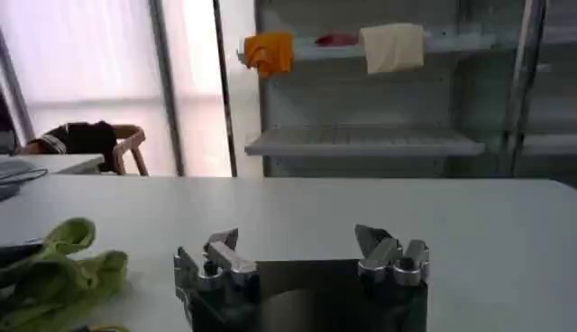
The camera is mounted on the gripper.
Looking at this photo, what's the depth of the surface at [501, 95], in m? 0.981 metres.
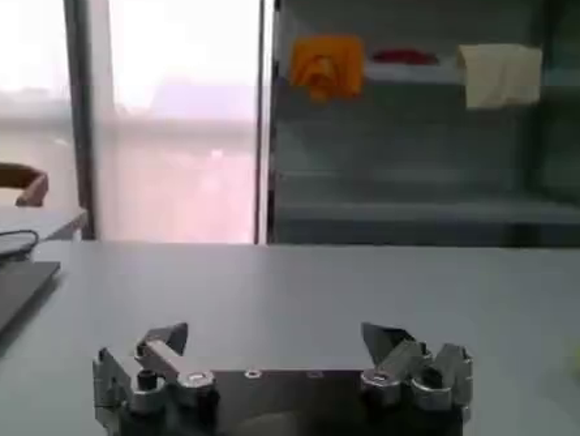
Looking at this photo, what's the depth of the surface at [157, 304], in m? 0.407 metres.
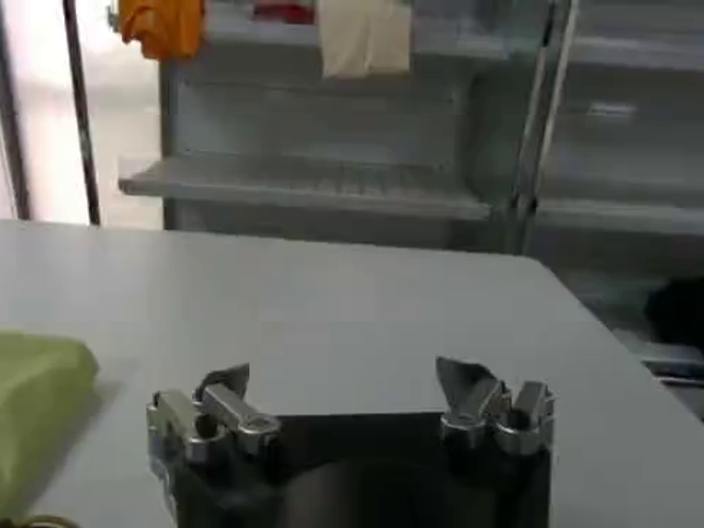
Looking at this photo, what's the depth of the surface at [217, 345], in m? 0.371 metres.
